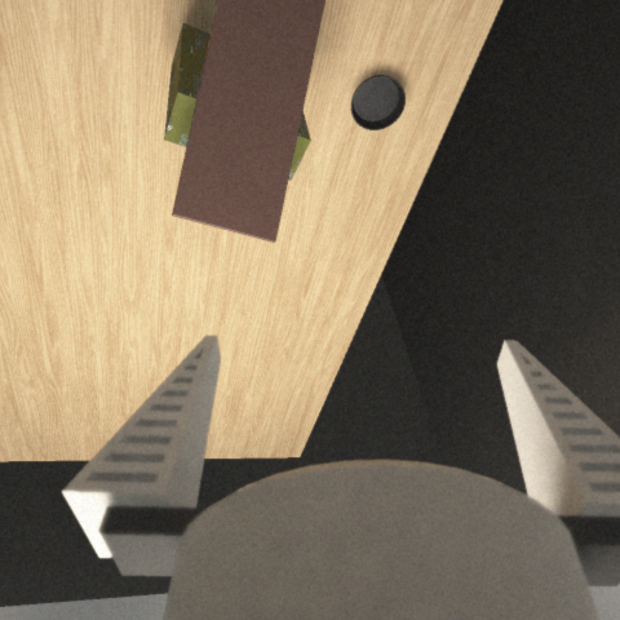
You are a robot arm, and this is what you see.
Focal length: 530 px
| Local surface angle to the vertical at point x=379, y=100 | 90 deg |
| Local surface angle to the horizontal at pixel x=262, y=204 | 45 deg |
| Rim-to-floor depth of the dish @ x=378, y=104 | 1.0cm |
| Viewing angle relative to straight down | 48 deg |
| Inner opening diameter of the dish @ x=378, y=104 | 5.0cm |
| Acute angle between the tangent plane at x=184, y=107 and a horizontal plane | 0 deg |
